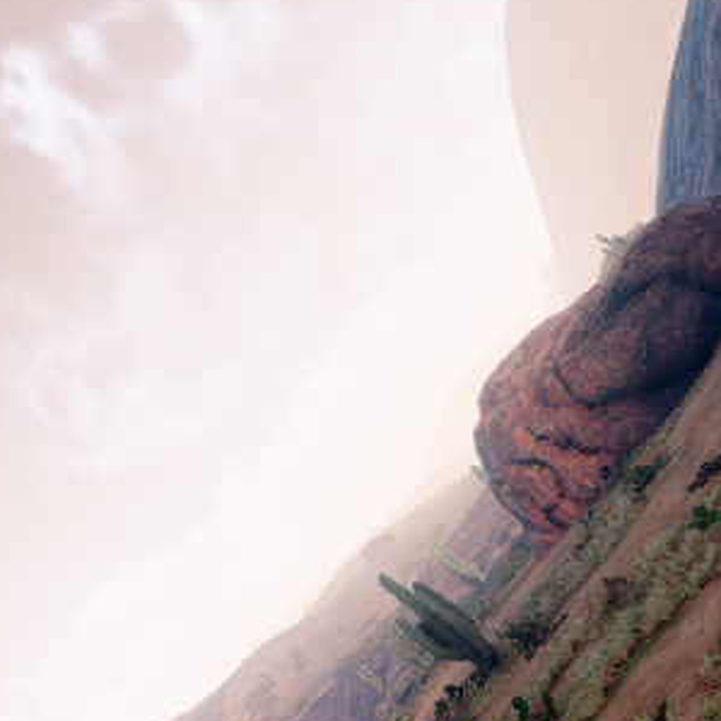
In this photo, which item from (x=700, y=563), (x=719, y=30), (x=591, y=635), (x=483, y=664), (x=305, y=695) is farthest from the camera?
(x=305, y=695)

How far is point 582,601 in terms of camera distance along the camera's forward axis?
12380mm

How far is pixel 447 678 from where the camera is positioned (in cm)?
2516

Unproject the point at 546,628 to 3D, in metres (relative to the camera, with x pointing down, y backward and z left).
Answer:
(4.66, -13.21, -3.13)

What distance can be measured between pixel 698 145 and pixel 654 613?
52.3 meters

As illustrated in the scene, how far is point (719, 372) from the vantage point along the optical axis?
705 inches

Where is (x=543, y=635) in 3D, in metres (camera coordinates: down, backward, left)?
(4.70, -12.95, -3.04)

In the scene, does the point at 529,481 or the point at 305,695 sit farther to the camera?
the point at 305,695

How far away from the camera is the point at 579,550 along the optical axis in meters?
17.3

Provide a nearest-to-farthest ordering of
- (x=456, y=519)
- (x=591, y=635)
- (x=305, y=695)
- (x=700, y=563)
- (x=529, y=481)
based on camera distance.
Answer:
1. (x=700, y=563)
2. (x=591, y=635)
3. (x=529, y=481)
4. (x=305, y=695)
5. (x=456, y=519)

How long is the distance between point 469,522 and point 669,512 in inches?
2336

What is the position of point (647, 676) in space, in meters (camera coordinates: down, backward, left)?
(2.88, -6.99, -2.55)

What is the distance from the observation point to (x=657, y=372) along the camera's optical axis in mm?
21629

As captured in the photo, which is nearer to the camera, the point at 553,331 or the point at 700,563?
the point at 700,563

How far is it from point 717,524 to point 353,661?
58.2 meters

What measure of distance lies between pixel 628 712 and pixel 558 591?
8.69 meters

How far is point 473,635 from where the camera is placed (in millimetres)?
15272

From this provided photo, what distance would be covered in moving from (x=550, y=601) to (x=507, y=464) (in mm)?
10805

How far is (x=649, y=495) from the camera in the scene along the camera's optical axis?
1398 cm

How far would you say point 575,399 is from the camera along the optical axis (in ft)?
75.5

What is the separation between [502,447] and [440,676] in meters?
10.2

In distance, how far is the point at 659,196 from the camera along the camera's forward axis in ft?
237

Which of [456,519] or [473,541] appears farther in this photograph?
[456,519]
